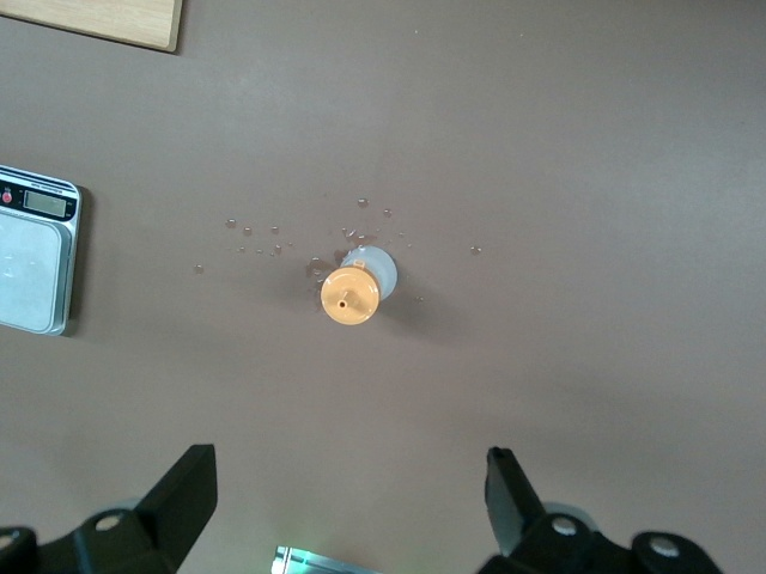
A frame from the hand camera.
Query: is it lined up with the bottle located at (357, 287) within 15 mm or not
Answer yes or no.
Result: No.
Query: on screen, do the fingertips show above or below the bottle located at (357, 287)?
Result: In the photo, the fingertips are below the bottle located at (357, 287).
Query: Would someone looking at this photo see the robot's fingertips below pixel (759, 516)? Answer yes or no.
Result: No.
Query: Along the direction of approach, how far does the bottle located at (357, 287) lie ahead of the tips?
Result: I'd say 256 mm.
